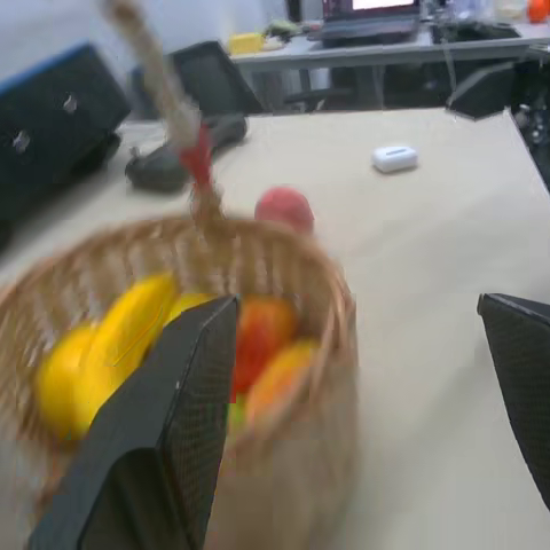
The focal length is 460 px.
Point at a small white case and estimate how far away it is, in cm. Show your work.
Location: (390, 159)
Opposite edges: (372, 161), (417, 157)
Size in pixels = √((417 - 372)² + (161 - 157)²) = 45 px
Physical size ≈ 5.6 cm
Distance = focal length · physical size / size in pixels = 460 · 5.6 / 45 = 57.2 cm
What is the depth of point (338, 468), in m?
0.21
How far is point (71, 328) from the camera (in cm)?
29.0
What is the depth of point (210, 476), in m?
0.07
